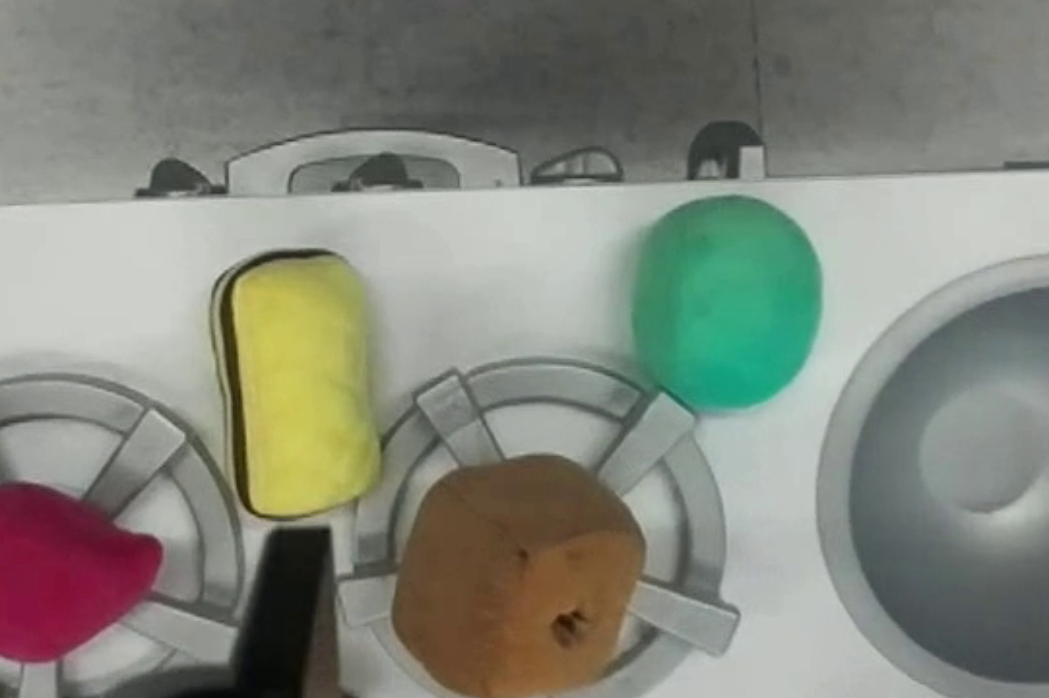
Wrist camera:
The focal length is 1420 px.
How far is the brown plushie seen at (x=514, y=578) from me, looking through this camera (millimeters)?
460mm

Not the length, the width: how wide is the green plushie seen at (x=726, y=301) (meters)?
0.064m

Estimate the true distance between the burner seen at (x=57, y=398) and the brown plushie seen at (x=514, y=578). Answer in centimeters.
18.2cm

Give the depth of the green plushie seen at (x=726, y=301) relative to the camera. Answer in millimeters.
482mm

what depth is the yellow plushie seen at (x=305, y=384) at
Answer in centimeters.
47.5cm

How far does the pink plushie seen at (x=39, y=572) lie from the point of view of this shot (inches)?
18.9in

